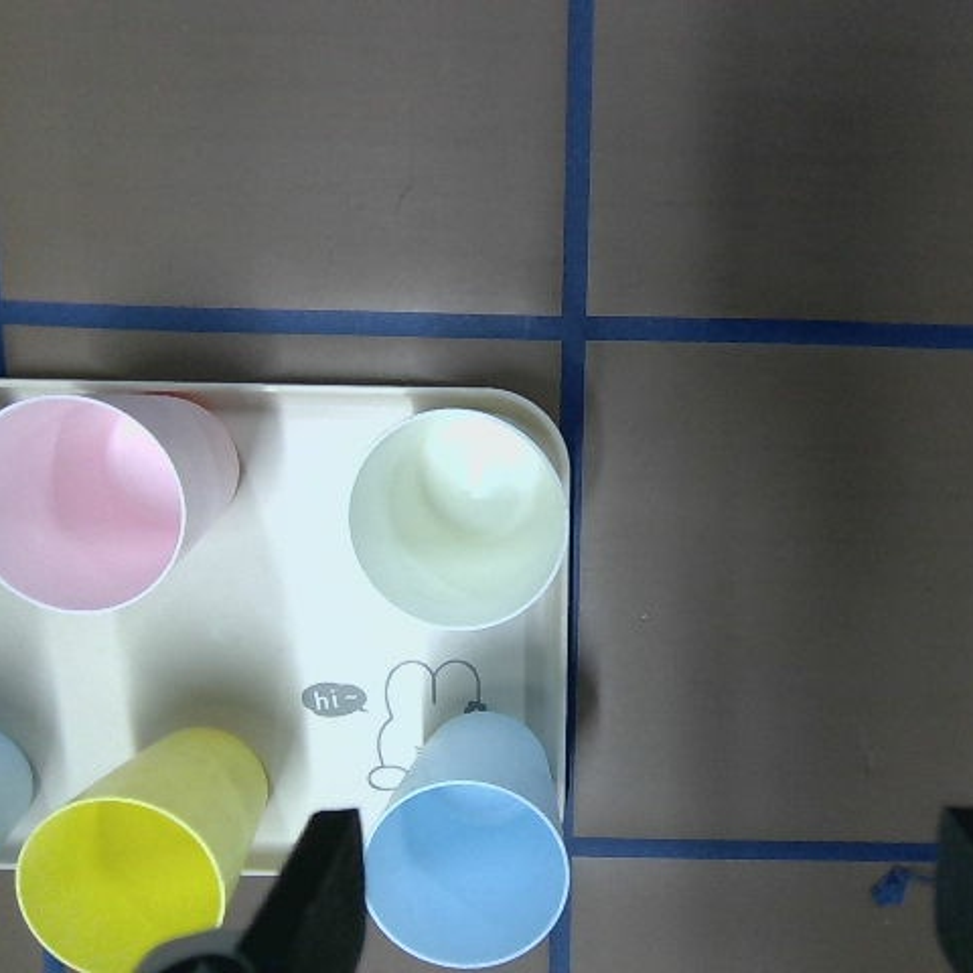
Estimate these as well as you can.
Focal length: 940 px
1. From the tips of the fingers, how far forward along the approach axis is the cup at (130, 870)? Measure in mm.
About 218 mm.
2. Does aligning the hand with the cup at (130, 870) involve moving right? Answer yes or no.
No.
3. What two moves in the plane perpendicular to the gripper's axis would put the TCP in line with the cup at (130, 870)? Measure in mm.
204 mm left / 127 mm down.
